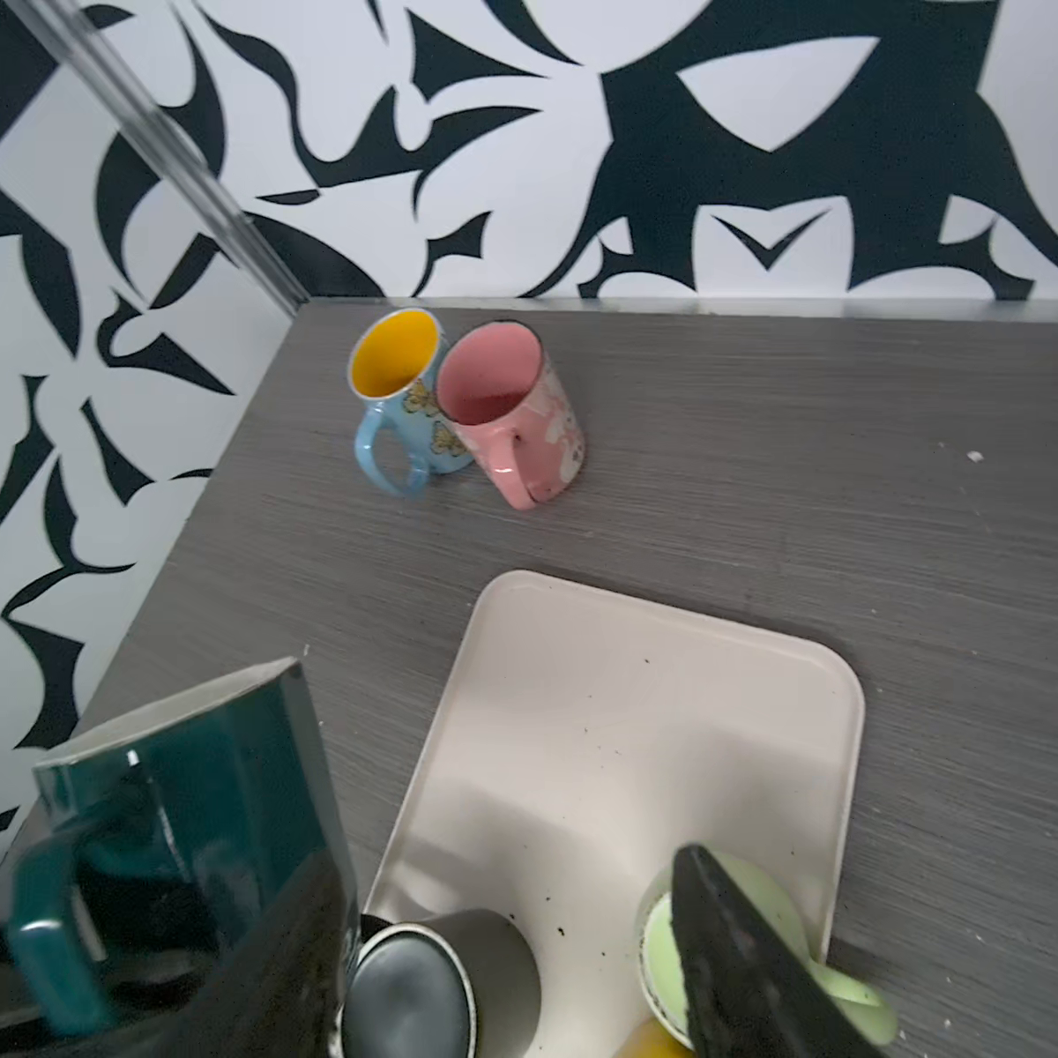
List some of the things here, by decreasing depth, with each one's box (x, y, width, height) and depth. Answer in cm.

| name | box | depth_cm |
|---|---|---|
| blue mug | [348, 309, 125, 188] | 51.5 |
| pink mug | [437, 321, 148, 189] | 46.6 |
| white tray | [368, 571, 497, 487] | 41.1 |
| dark gray mug | [339, 909, 202, 149] | 29.2 |

